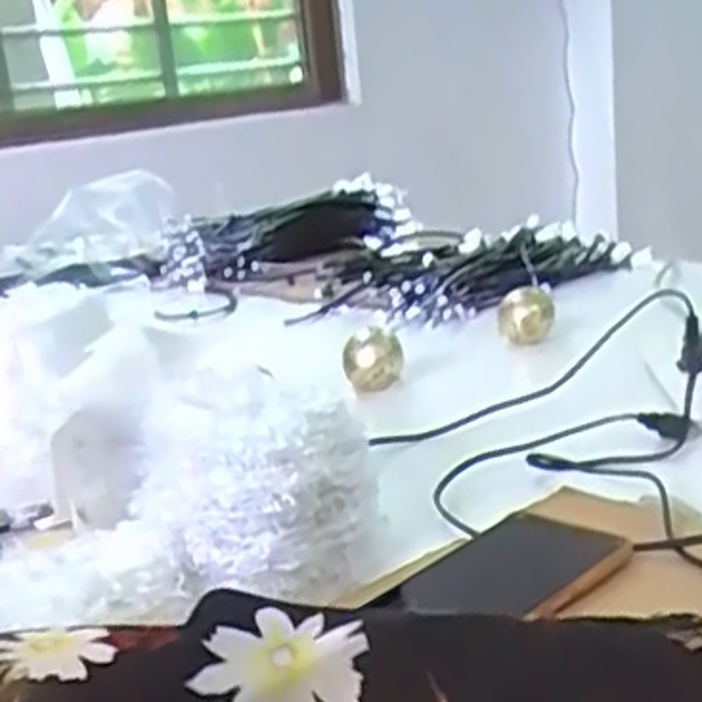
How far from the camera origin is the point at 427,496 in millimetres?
731

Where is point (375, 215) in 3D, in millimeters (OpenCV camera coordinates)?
(44, -243, 1967)

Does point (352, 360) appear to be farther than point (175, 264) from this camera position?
No

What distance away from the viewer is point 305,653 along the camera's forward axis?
0.19 m

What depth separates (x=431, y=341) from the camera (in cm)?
129.7

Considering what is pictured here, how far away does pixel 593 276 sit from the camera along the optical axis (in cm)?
152.0

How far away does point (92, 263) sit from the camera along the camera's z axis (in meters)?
1.97

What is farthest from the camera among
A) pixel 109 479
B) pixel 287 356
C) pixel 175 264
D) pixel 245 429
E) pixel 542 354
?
pixel 175 264

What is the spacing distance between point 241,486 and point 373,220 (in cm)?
141.9

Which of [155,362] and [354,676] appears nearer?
[354,676]

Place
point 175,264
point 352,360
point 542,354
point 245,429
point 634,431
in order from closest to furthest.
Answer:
point 245,429 → point 634,431 → point 352,360 → point 542,354 → point 175,264

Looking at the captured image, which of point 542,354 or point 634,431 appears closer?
point 634,431

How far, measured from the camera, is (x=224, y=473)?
58.9 centimetres

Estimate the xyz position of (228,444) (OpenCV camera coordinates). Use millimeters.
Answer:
(-68, 52, 590)

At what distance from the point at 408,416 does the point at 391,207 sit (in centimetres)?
101.5

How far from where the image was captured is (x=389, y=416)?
102.0 cm

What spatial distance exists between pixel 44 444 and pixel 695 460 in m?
0.47

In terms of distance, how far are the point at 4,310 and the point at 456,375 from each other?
0.49m

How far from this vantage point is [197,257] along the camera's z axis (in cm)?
183.0

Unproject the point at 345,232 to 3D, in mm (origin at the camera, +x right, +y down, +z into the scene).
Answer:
(-11, -211, 1947)

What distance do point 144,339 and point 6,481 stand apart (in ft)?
0.50

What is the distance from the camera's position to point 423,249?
1.79 meters

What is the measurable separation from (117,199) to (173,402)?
5.548ft
